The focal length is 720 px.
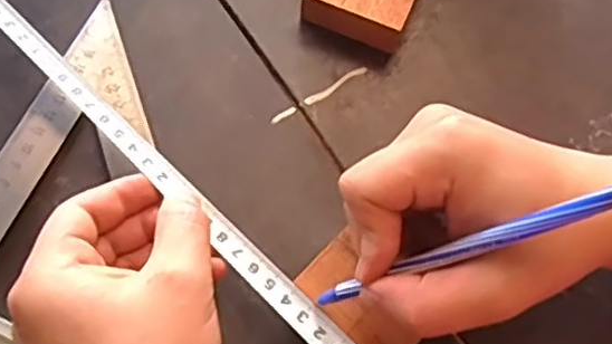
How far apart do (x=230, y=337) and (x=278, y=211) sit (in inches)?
2.56

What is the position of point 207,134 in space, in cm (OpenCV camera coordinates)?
(-5.2, -2.0, 37.6)

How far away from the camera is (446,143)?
273 millimetres

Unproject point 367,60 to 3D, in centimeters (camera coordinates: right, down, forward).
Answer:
(3.3, -6.0, 38.9)

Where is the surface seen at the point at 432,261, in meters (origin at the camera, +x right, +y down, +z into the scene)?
(0.048, 0.034, 0.283)

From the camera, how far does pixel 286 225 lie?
361 mm

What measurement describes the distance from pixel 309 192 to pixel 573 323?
0.142m

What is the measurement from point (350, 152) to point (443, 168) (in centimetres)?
10.0

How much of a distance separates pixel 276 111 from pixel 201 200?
0.239 ft

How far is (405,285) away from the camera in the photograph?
28.3 centimetres

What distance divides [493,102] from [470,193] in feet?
0.399

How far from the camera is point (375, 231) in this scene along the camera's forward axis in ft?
0.932

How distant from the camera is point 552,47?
0.393 meters

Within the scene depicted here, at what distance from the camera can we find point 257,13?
0.393m

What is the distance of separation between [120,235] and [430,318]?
5.47 inches

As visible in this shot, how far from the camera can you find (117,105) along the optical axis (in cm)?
37.2

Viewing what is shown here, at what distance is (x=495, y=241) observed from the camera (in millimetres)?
268

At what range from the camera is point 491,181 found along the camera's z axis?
0.270 m
